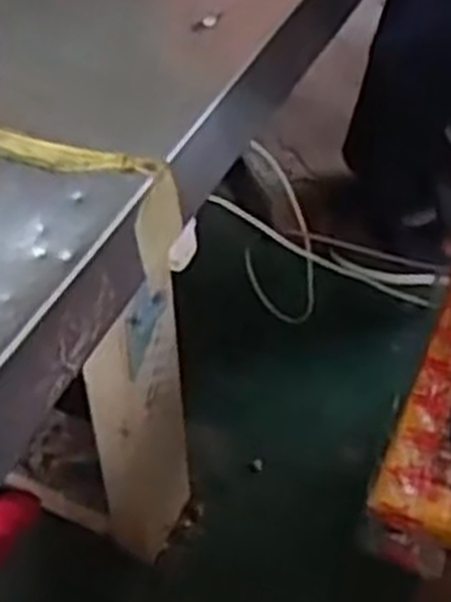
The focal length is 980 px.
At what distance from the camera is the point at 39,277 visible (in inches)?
18.46

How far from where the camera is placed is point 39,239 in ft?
1.595

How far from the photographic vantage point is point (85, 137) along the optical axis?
29.52 inches

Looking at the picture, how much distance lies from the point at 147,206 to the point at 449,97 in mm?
762

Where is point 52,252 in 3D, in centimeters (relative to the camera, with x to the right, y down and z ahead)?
(-8.5, -2.4, 48.0)

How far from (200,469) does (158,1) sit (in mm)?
658

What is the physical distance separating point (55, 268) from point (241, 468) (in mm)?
799

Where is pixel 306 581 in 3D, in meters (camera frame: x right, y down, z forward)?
(0.093, 0.327, 1.212)

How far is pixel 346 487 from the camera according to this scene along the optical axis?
1253mm

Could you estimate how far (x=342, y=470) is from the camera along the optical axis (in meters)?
1.272

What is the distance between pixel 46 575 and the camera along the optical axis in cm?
113.1

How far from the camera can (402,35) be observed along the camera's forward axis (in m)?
1.091

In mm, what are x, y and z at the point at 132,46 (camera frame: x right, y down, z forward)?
(-68, -188, 711)

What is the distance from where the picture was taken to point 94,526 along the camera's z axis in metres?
1.118

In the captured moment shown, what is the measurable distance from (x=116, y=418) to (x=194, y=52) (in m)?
0.362

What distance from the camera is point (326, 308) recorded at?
129.2 cm
